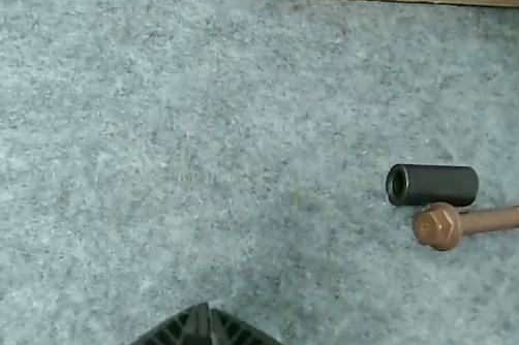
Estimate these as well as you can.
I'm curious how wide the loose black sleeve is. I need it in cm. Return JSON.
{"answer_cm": 1.6}
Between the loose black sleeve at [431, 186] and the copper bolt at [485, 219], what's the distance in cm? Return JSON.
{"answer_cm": 2.8}
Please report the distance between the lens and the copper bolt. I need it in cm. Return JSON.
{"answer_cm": 19.9}
